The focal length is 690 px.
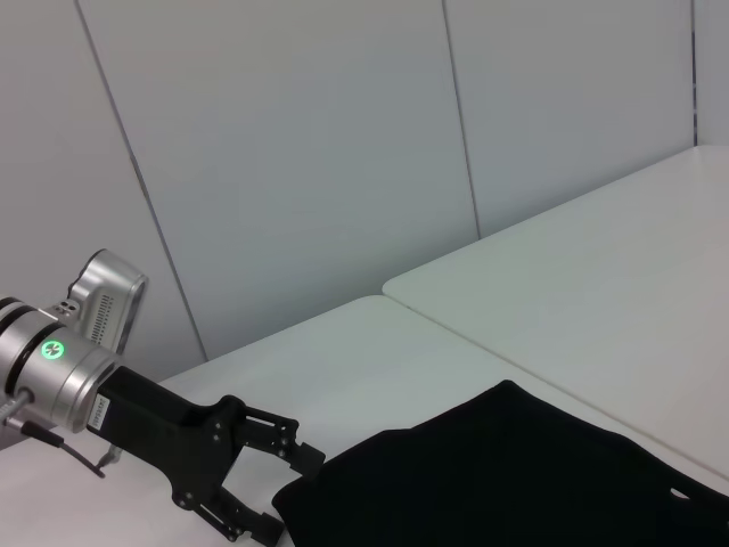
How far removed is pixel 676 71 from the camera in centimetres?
101.5

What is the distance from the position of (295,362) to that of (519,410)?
258mm

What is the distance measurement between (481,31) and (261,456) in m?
0.579

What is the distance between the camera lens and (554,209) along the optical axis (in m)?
0.956

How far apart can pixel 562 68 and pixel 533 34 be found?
0.067 m

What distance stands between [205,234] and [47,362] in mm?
378

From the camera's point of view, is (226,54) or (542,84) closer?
(226,54)

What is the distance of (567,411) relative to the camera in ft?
1.786

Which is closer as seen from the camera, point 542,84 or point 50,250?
point 50,250

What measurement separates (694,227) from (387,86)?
39.3 centimetres

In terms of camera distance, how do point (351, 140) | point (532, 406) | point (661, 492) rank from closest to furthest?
1. point (661, 492)
2. point (532, 406)
3. point (351, 140)

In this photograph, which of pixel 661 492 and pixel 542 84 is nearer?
pixel 661 492

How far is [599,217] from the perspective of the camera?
2.941 ft

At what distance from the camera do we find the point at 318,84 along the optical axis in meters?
0.788

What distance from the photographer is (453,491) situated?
47.9 cm

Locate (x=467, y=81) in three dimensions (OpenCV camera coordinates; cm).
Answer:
(12.1, -24.5, 87.2)

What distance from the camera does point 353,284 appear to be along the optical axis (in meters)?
0.888

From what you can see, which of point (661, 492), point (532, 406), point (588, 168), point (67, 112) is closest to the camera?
point (661, 492)

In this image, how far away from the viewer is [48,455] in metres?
0.653

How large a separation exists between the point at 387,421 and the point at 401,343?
0.131m

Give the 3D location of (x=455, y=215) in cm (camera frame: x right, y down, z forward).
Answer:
(11.2, -8.1, 92.5)

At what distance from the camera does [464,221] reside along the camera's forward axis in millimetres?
934

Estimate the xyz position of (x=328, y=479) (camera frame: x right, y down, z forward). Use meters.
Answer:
(-0.032, 0.153, 0.520)
